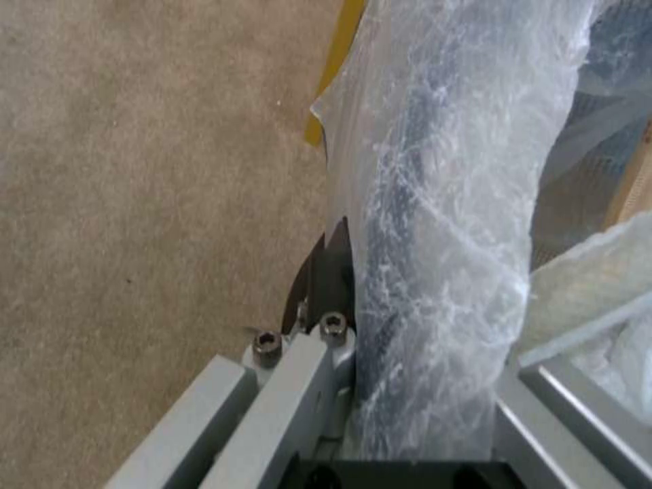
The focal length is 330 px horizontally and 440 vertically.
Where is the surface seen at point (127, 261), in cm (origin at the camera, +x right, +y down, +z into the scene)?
(-22.4, 1.2, 37.3)

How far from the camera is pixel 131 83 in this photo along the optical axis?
471 mm

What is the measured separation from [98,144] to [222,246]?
0.19 m

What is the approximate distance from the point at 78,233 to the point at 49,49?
0.23m

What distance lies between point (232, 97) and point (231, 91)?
0.01m

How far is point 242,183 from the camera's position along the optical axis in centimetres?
46.4

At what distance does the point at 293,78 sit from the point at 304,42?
9.1cm

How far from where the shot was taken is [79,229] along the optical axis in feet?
1.21

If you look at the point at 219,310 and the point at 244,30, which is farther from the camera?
the point at 244,30

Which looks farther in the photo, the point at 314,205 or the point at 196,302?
the point at 314,205

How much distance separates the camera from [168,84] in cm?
49.0

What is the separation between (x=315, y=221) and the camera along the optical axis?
0.48m

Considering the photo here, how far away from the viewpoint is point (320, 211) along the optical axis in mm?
490

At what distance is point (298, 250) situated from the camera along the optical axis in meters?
0.45

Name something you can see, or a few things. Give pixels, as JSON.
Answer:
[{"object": "crumpled translucent liner", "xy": [441, 230]}]

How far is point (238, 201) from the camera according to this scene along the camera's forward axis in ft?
1.48

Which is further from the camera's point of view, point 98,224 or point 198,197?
point 198,197

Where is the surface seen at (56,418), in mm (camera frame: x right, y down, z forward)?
(-245, 117, 299)
